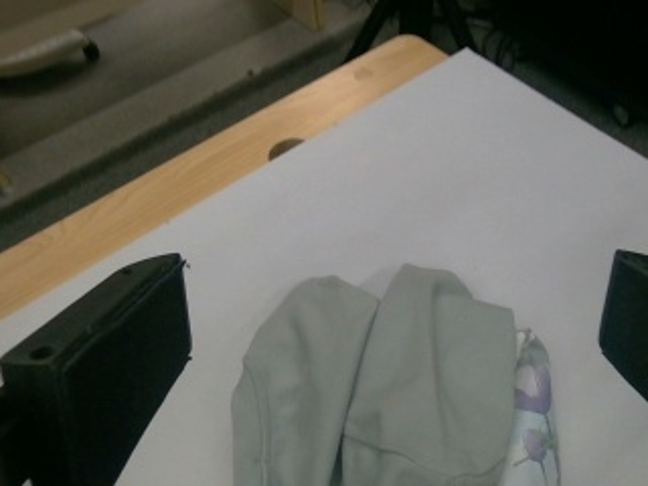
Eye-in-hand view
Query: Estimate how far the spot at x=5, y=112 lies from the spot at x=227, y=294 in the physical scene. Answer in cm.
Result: 151.5
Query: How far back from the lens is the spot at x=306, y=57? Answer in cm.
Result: 140.8
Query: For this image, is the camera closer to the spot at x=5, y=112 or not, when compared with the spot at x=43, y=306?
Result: No
